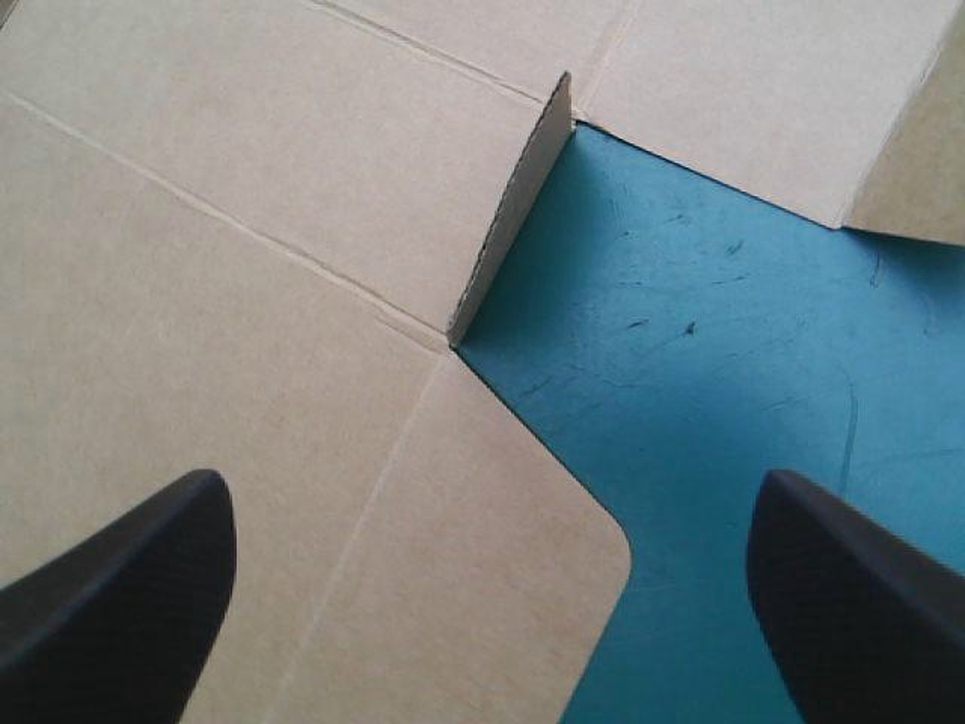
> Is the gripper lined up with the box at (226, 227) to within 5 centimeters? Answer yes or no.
no
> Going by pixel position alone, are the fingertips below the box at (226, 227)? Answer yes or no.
yes
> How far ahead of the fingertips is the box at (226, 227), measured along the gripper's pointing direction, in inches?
8.3
